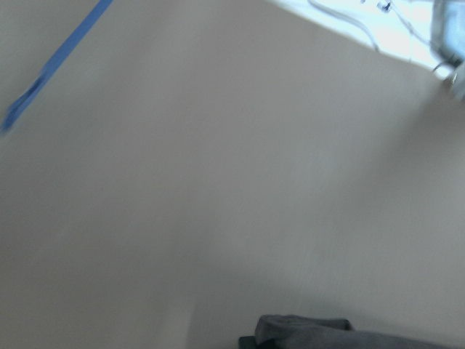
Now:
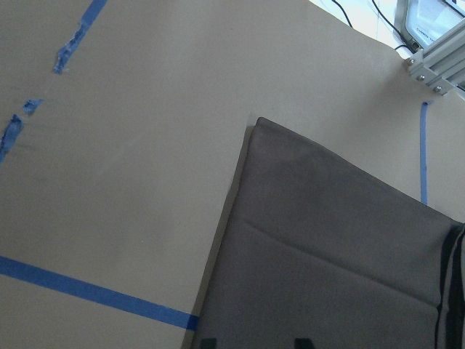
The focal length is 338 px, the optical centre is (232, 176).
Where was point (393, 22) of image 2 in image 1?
[429, 40]
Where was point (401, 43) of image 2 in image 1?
[441, 61]
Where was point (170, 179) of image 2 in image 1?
[134, 254]
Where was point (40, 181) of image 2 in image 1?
out of view
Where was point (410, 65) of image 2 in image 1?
[452, 84]
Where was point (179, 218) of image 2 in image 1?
[142, 307]
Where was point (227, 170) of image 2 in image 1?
[211, 236]
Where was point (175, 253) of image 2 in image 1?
out of view
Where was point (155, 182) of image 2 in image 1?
[114, 260]
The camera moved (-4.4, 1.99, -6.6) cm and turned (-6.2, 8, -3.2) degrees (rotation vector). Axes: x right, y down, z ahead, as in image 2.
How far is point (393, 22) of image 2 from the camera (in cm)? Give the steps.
In image 1: (429, 40)
Lens distortion: small
Without the rotation = (429, 40) rotated by (6.2, -8, 3.2) degrees = (386, 17)
Disparity in x = 386 − 393 = -7 px, too small to triangulate
Depth by eye ≈ 70.1 cm
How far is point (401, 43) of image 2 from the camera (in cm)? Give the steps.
In image 1: (441, 61)
Lens distortion: small
Without the rotation = (441, 61) rotated by (6.2, -8, 3.2) degrees = (394, 39)
Disparity in x = 394 − 401 = -7 px, too small to triangulate
Depth by eye ≈ 68.6 cm
